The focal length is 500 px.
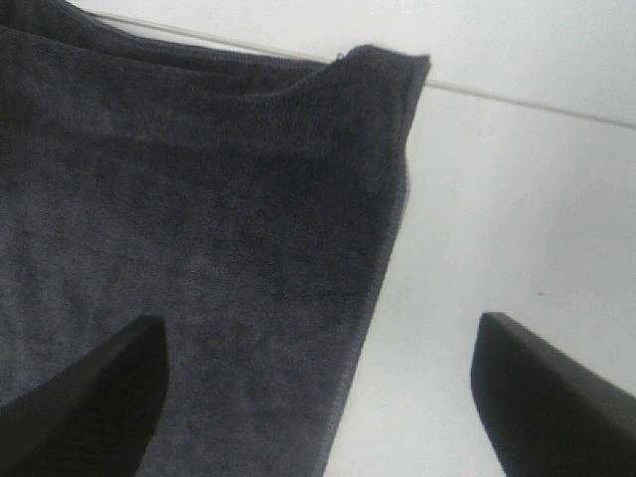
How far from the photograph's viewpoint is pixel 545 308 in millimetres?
237

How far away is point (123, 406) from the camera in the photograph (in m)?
0.097

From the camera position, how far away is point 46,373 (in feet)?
0.906

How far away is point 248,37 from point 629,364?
242 millimetres

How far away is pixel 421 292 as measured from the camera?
244mm

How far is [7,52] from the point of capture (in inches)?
10.83

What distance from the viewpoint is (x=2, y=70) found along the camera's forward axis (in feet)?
0.907

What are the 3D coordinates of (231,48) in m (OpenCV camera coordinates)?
(-0.045, -0.090, 0.259)

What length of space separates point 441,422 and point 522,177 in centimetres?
12.4

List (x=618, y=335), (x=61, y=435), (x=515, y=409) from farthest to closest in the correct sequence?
(x=618, y=335), (x=515, y=409), (x=61, y=435)

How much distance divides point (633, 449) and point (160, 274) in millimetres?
236

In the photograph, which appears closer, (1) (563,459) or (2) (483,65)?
(1) (563,459)

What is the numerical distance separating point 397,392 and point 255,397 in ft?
0.238

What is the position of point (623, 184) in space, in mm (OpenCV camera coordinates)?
(142, -17, 233)

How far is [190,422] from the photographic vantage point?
0.261 meters

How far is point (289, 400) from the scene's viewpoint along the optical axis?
0.842 ft

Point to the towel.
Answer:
(199, 229)

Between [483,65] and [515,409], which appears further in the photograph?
[483,65]
